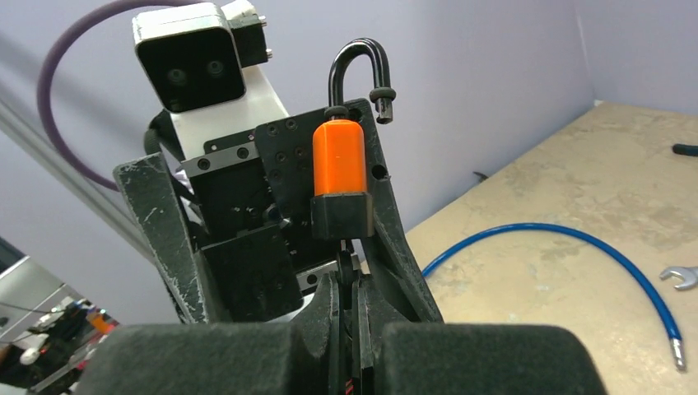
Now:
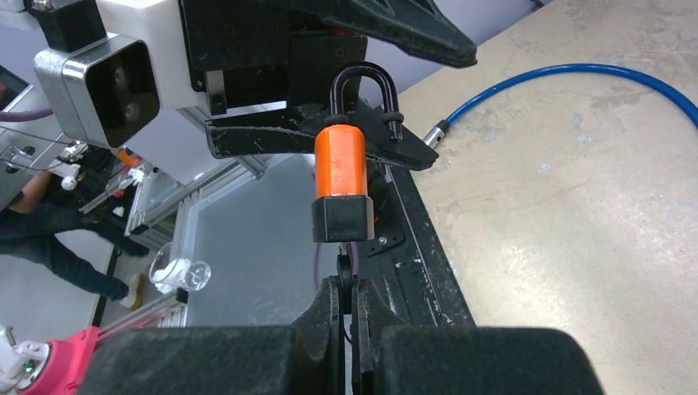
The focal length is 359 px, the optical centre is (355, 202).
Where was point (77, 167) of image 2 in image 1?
[44, 337]
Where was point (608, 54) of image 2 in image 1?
[545, 215]
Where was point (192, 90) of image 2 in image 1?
moved
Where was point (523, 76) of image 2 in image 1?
[480, 234]
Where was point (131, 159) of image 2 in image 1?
[106, 325]
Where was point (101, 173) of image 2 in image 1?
[69, 342]
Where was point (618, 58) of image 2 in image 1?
[554, 217]
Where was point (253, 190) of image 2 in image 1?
hidden
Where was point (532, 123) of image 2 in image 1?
[495, 276]
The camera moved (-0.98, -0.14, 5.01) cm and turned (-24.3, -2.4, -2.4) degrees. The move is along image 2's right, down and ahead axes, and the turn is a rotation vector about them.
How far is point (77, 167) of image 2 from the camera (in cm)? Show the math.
Match in image 1: (44, 337)
Lens distortion: small
With the camera's turn undone = (44, 337) rotated by (24.3, 2.4, 2.4) degrees = (83, 166)
Shift in x = 83 - 77 = 6 px, too small to triangulate
Depth ≈ 144.8 cm
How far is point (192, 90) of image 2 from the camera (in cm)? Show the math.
Match in image 1: it moved, so can't triangulate
Depth ≈ 19.1 cm
